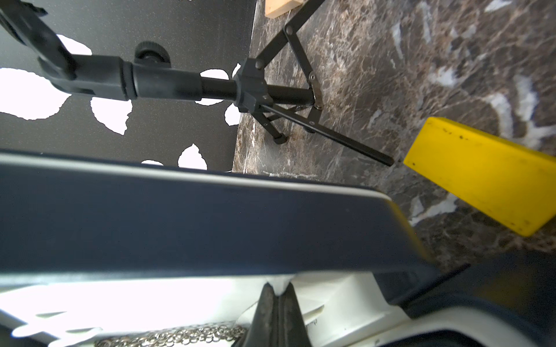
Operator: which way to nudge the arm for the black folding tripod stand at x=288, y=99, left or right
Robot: Right.
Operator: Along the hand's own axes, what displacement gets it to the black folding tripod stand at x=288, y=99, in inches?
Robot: 0.4 inches right; 2.7 inches up; 4.9 inches forward.
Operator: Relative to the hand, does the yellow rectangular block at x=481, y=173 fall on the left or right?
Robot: Right.
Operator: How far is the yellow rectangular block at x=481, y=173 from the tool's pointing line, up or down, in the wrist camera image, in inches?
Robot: 1.9 inches up.
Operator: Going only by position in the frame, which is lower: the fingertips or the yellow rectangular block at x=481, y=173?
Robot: The fingertips.
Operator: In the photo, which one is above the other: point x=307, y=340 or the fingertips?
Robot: The fingertips.
